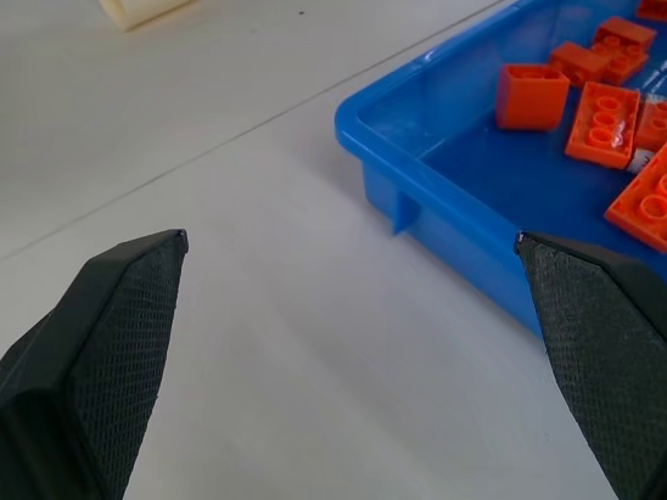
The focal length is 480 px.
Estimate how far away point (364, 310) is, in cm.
20.8
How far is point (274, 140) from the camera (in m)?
0.285
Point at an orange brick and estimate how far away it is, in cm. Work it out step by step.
Pixel: (531, 89)
Opposite edges: (497, 97), (566, 97)
Apparent size = 566 − 497 = 69 px
Actual size ≈ 3.4 cm
Distance from the camera = focal length × actual size ÷ apparent size = 480 × 3.4 ÷ 69 = 23.7 cm
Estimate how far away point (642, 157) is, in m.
0.233
